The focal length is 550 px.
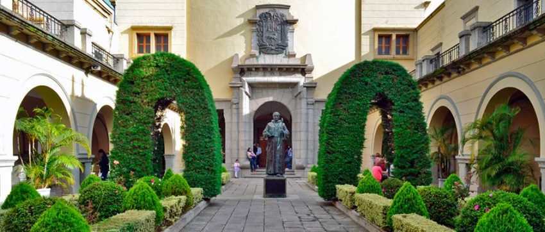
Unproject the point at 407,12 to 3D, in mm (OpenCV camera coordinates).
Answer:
(7710, -5915, 31188)

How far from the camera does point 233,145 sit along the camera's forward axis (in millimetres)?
30938

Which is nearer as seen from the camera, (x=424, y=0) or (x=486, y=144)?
(x=486, y=144)

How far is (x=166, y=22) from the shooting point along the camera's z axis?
31281 millimetres

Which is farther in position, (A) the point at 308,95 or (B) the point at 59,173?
(A) the point at 308,95

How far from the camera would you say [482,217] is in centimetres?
671

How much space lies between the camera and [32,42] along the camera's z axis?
14.1 metres

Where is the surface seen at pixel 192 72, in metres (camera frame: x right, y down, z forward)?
(-2.31, -1.26, 15.69)

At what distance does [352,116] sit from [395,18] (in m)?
17.2

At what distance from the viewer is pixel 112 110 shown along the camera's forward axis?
22422 millimetres

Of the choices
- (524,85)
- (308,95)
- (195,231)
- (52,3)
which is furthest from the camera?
(308,95)

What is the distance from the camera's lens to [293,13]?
3142cm

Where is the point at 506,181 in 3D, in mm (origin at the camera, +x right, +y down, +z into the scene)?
(5933, 1668, 13859)

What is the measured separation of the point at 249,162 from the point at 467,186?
61.5 ft

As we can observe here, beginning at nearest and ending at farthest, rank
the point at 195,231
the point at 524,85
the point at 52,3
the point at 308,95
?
the point at 195,231 → the point at 524,85 → the point at 52,3 → the point at 308,95

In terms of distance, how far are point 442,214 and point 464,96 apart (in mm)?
8543

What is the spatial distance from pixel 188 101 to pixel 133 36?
55.6 ft

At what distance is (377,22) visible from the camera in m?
31.2

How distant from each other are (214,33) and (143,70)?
52.9 ft

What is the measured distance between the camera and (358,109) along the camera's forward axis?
51.1 ft

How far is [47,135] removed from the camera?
1420 centimetres

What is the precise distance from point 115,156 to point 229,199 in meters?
4.70

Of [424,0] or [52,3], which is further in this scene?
[424,0]
